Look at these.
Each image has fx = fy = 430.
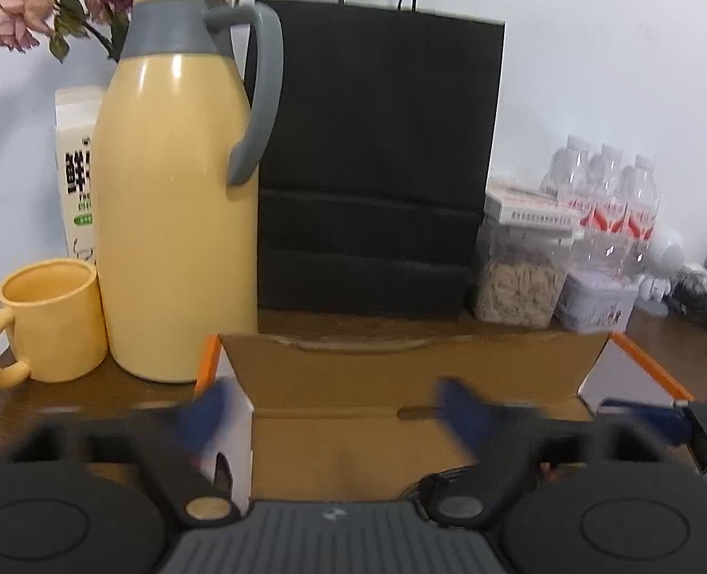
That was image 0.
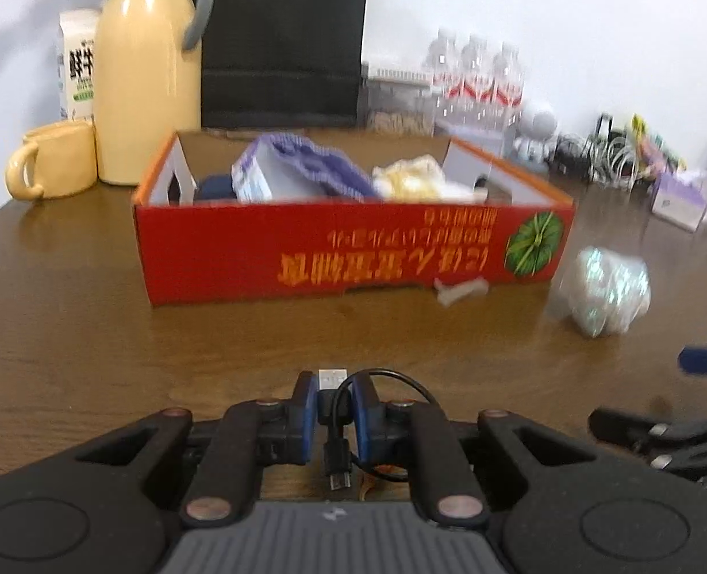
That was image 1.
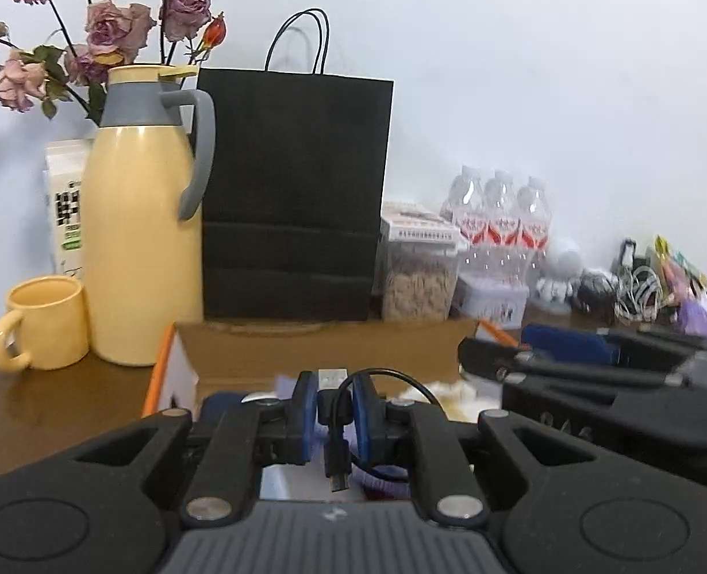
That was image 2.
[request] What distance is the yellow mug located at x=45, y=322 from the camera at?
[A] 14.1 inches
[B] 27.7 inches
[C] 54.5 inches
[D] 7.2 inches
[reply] A
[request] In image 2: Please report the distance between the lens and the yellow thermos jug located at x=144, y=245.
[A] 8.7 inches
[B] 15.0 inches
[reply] B
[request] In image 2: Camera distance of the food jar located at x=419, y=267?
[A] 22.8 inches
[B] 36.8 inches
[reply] A
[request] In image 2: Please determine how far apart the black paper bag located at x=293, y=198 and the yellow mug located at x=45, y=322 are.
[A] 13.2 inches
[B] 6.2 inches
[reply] A
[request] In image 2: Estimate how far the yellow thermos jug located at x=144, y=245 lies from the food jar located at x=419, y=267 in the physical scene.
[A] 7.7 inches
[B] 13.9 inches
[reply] B
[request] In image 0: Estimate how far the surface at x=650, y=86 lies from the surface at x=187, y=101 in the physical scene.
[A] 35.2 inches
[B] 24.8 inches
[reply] B
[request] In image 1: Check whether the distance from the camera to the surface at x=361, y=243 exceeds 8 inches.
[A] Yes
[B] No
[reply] A
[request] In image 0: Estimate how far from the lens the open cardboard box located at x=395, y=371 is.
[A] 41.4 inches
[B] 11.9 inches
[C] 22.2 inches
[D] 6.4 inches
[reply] B
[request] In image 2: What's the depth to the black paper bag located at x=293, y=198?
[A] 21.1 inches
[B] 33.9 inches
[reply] A
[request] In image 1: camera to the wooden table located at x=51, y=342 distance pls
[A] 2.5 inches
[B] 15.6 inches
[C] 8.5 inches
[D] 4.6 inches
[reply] C
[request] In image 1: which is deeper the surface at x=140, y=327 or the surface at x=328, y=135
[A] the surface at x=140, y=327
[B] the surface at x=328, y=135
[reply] B
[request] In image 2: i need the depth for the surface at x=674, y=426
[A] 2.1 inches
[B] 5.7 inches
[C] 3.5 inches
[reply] C
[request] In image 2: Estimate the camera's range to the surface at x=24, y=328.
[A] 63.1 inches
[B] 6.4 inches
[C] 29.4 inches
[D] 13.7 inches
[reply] D
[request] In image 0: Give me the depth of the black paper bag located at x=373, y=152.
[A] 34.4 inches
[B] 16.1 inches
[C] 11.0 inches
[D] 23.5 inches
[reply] B
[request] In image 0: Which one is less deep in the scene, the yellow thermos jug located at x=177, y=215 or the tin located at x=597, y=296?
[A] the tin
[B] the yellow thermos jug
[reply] B
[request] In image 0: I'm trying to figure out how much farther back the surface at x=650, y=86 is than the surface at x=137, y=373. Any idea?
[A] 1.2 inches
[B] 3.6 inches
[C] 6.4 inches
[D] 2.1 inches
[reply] C
